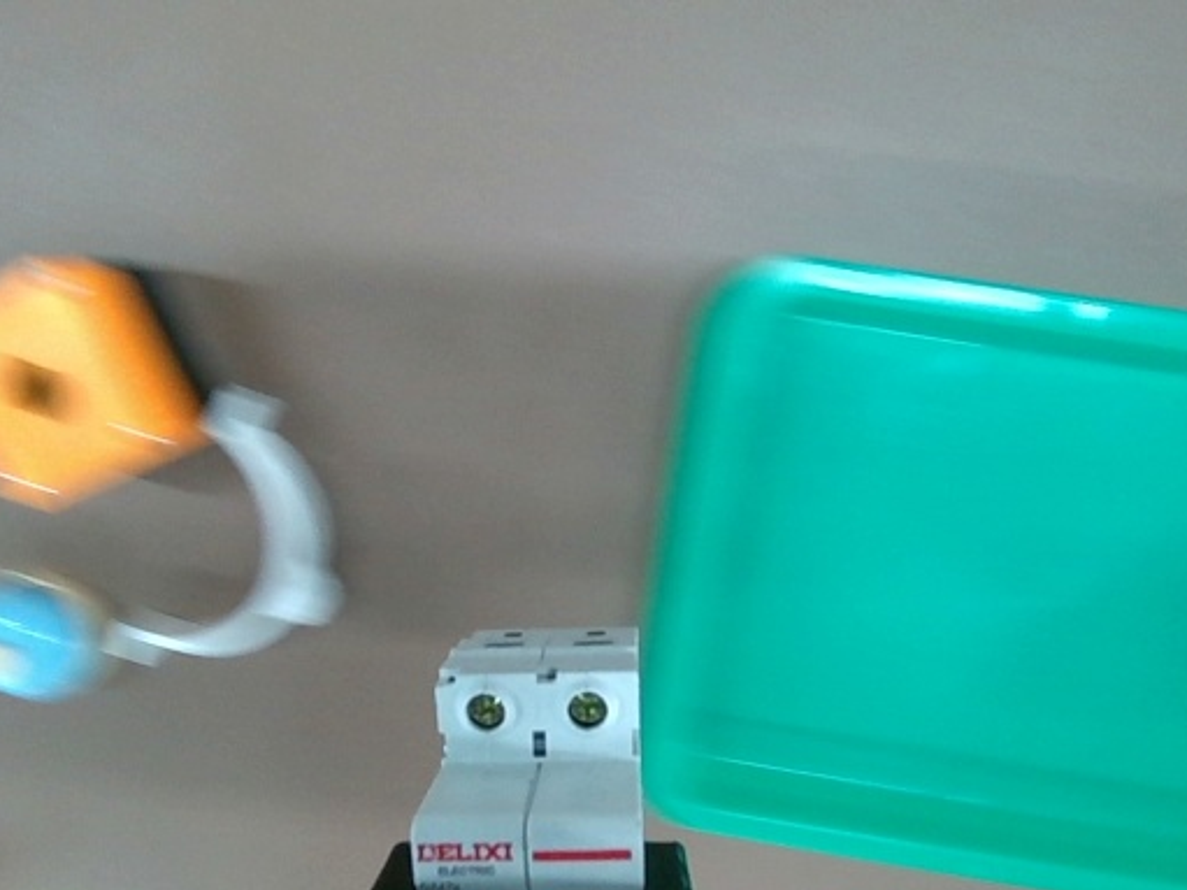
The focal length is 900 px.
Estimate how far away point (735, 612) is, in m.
0.419
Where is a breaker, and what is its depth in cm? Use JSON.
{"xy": [526, 837], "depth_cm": 13.9}
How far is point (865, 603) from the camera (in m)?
0.412
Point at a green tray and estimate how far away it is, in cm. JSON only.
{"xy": [990, 614], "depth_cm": 40.8}
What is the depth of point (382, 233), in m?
0.383
